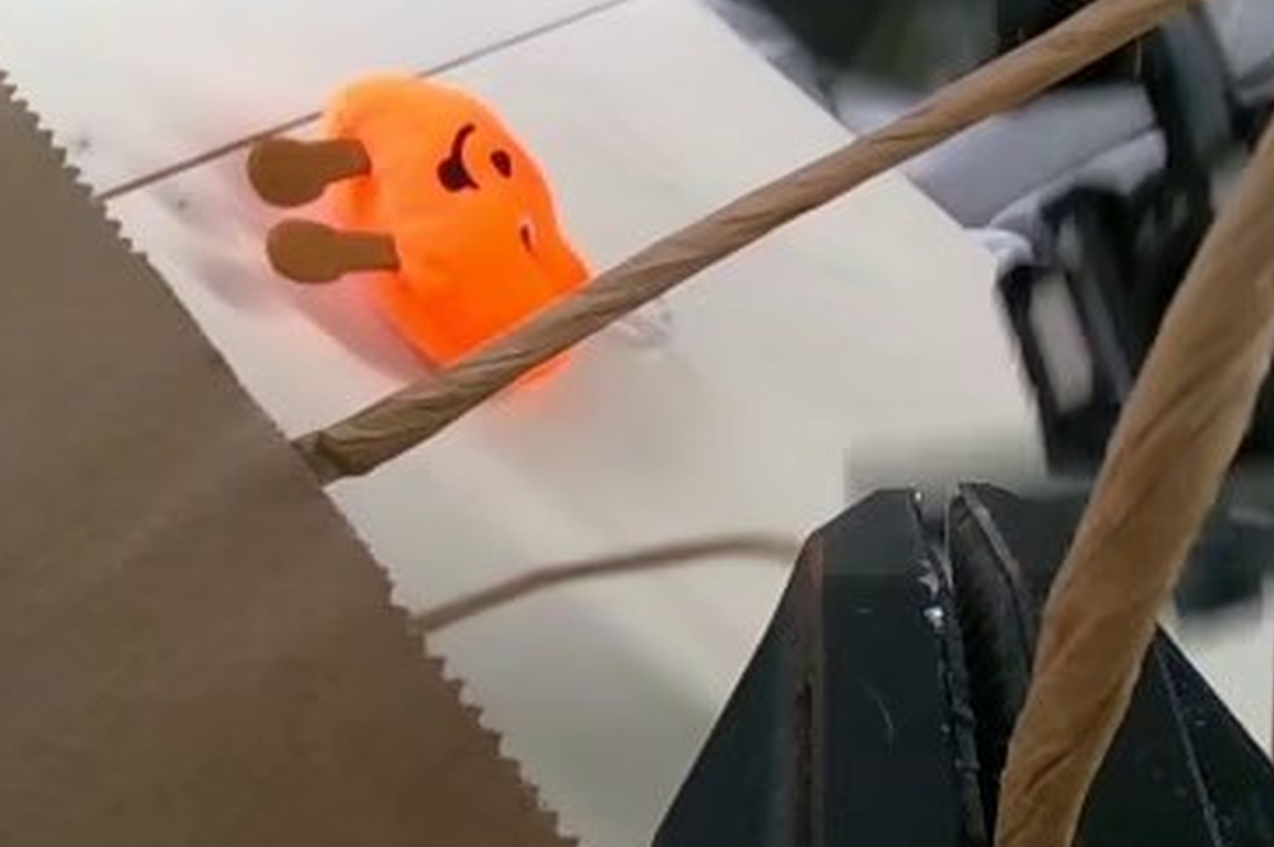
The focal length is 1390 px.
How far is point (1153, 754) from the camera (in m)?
0.06
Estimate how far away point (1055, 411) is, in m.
0.21
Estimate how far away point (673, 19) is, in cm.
65.4
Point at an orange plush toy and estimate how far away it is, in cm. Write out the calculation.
Position in the image: (439, 204)
Edges: (305, 283), (523, 150)
Apparent size = √((523 − 305)² + (283 − 150)²) = 255 px
Real size ≈ 7.0 cm
Distance = focal length × real size ÷ apparent size = 1390 × 7.0 ÷ 255 = 38.2 cm
